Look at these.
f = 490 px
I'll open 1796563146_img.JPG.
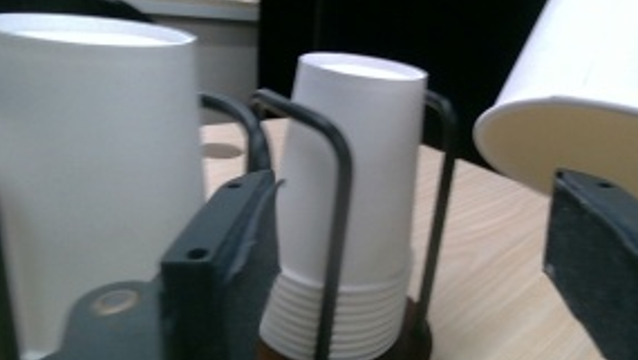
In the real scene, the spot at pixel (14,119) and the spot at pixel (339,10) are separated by 1482 mm, point to point.
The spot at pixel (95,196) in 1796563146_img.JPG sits 137 mm from the camera.
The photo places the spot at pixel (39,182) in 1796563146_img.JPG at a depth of 133 mm.
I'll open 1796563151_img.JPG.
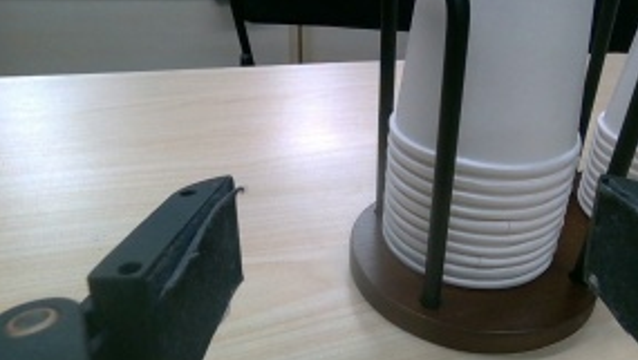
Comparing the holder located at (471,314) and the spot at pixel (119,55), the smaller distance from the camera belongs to the holder located at (471,314).
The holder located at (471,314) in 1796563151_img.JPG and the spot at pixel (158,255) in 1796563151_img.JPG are 135 mm apart.
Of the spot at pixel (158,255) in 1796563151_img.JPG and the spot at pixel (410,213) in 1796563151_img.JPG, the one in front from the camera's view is the spot at pixel (158,255) in 1796563151_img.JPG.
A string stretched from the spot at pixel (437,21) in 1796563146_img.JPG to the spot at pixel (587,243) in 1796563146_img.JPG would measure 1316 mm.
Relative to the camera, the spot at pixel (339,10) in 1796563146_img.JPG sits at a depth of 1512 mm.
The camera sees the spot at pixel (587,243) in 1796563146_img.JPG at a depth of 81 mm.
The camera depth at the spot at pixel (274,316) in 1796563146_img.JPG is 225 mm.
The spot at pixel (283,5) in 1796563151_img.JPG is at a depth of 1005 mm.
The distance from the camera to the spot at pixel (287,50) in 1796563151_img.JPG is 1574 mm.
